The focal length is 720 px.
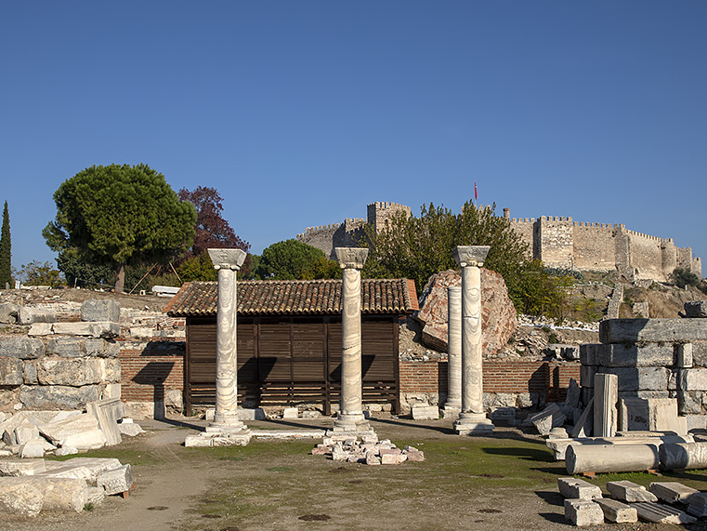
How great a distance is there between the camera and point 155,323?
106 ft

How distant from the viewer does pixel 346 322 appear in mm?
16844

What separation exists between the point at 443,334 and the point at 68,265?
125ft

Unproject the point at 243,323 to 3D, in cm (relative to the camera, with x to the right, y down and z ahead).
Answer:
(-348, 186, 2300)

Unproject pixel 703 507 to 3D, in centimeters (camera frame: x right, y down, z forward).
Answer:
(414, 286, 837)

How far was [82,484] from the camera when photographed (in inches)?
372

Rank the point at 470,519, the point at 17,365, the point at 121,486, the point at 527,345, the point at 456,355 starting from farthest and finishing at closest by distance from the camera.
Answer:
the point at 527,345 > the point at 456,355 > the point at 17,365 > the point at 121,486 > the point at 470,519

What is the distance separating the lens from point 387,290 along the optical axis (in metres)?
24.5

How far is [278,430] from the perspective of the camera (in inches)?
693

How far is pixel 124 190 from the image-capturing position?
45.1 m

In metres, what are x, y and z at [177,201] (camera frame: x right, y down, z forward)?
(-11.38, -4.09, 47.49)

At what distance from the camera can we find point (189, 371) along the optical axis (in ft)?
72.3

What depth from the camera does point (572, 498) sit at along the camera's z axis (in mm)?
8891

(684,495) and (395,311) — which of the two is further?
(395,311)

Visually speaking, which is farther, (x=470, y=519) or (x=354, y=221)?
(x=354, y=221)

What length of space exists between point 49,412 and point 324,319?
356 inches

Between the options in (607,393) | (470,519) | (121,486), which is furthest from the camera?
(607,393)

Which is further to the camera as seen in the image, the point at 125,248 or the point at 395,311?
the point at 125,248

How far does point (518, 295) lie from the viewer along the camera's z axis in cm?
3965

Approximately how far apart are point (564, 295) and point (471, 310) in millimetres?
30869

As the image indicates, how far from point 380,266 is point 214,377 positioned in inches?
766

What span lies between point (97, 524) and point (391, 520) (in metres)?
3.59

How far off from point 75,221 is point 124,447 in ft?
111
